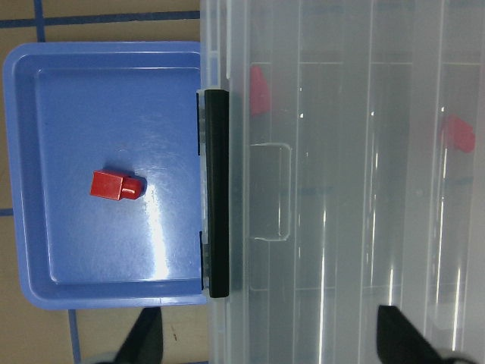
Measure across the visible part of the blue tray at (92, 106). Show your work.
True size ≈ 33.2 cm
Edge pixels: (101, 42), (106, 306)
Size in the image = √((106 - 101)² + (306 - 42)²) = 264 px
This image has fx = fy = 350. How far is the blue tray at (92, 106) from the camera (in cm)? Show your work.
Depth = focal length · true size / size in the image = 350 · 33.2 / 264 = 44.0 cm
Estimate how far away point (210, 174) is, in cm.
29.7
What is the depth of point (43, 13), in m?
0.441
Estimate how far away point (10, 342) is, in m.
0.479
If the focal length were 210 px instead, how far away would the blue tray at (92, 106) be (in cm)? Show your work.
Depth = focal length · true size / size in the image = 210 · 33.2 / 264 = 26.4 cm
